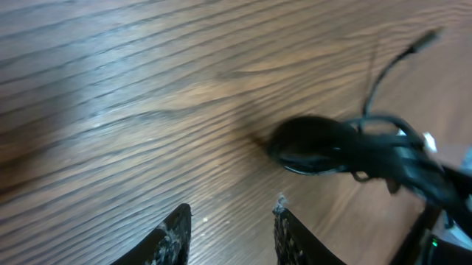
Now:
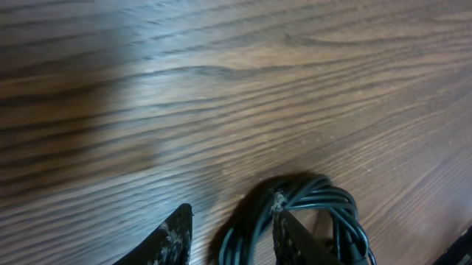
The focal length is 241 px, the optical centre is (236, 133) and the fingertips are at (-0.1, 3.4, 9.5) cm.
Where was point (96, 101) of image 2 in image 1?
[50, 160]
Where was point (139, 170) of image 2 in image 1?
[100, 215]
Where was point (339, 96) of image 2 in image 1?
[277, 114]
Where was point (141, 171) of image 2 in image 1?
[102, 216]
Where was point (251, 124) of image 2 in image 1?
[200, 153]
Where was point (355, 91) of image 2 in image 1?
[291, 107]
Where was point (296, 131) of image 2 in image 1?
[244, 151]
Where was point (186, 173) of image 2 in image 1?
[148, 208]
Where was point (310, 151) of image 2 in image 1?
[262, 166]
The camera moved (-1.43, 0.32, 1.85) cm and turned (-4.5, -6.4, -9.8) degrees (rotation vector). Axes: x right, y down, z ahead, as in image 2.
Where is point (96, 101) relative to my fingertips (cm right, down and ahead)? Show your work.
In image 1: (50, 160)
Lens distortion: small, but the point shifts too little to triangulate reliably
Depth ≈ 9.3 cm
Right of the camera = (x - centre x) * depth / focal length = (96 - 236) * 9.3 / 241 = -5.4 cm
Down from the camera = (y - centre y) * depth / focal length = (101 - 133) * 9.3 / 241 = -1.2 cm
From the fingertips = (right, down, depth) - fingertips = (-5.4, -1.2, 9.3) - (-0.1, 3.4, 9.5) = (-5.3, -4.6, -0.2) cm
Is that point where the fingertips would close? no
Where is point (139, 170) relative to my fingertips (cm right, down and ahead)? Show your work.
In image 1: (100, 215)
Lens distortion: small, but the point shifts too little to triangulate reliably
Depth ≈ 10.9 cm
Right of the camera = (x - centre x) * depth / focal length = (139 - 236) * 10.9 / 241 = -4.4 cm
Down from the camera = (y - centre y) * depth / focal length = (170 - 133) * 10.9 / 241 = 1.7 cm
From the fingertips = (right, down, depth) - fingertips = (-4.4, 1.7, 10.9) - (-0.1, 3.4, 9.5) = (-4.3, -1.7, 1.4) cm
Is that point where the fingertips would close? no
